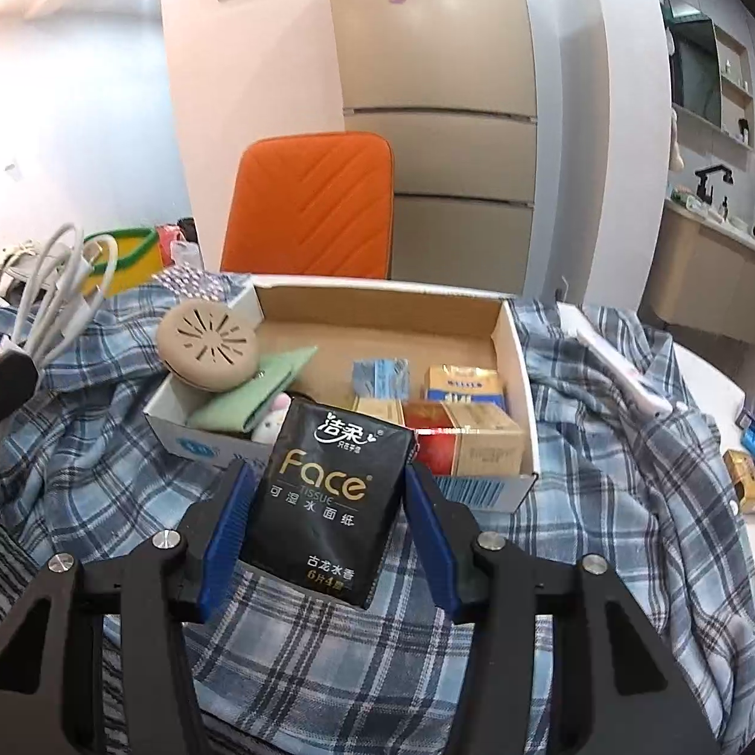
Is less or more of the green pouch found on the photo's left half than on its right half?
more
Suppose the image is cut down the middle and the two halves trade places. Would the green pouch then sit in the right-hand half?
yes
Which wording, farther from or closer to, turns 'the black tissue pack is ___ the lens than the white plush toy' into an incorrect statement?
farther from
Suppose the white plush toy were placed in the black tissue pack's spot. Would it appear larger in the camera image than it does now?
yes
